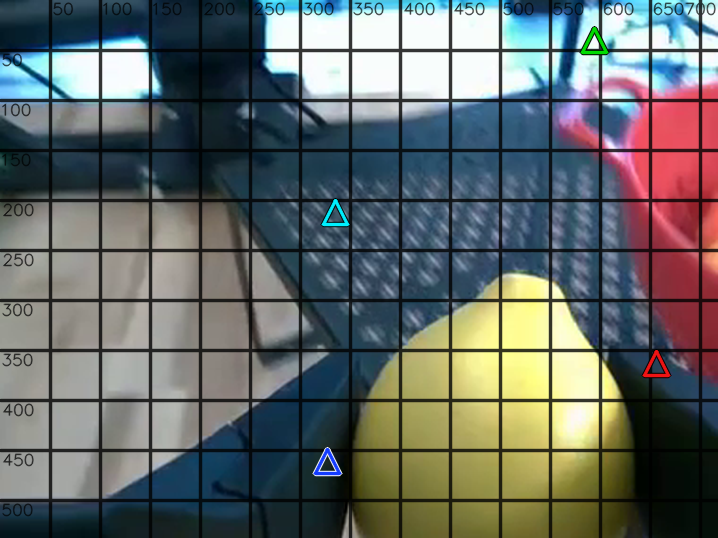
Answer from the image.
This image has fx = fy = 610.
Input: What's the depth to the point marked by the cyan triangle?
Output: 268 millimetres.
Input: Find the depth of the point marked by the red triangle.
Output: 91 millimetres.
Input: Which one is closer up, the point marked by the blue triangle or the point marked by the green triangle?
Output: The point marked by the blue triangle.
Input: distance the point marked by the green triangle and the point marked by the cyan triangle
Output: 3220 millimetres.
